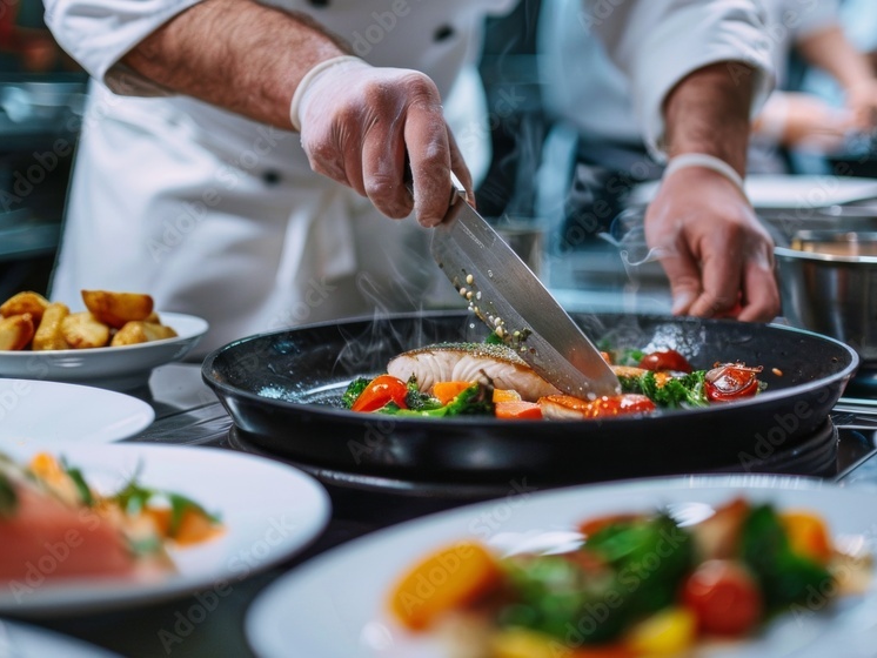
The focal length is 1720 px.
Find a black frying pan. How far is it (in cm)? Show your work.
Position in the image: (513, 449)
Opposite edges: (226, 402), (837, 397)
Size in pixels = √((837 − 226)² + (402 − 397)²) = 611 px
Physical size ≈ 29.0 cm
Distance from the camera = focal length × physical size / size in pixels = 1720 × 29.0 / 611 = 81.6 cm
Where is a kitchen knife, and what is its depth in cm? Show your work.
Position in the image: (517, 302)
Opposite edges: (444, 220), (600, 394)
Size in pixels = √((600 − 444)² + (394 − 220)²) = 234 px
Physical size ≈ 13.1 cm
Distance from the camera = focal length × physical size / size in pixels = 1720 × 13.1 / 234 = 96.3 cm
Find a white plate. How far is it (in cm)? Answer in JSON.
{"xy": [86, 360], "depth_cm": 99.8}
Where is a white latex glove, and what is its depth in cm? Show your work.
Position in the image: (379, 136)
Opposite edges: (306, 75), (449, 195)
Size in pixels = √((449 − 306)² + (195 − 75)²) = 187 px
Physical size ≈ 10.6 cm
Distance from the camera = focal length × physical size / size in pixels = 1720 × 10.6 / 187 = 97.5 cm
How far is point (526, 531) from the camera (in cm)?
70.2
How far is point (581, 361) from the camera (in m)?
0.948
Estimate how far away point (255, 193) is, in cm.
135.0
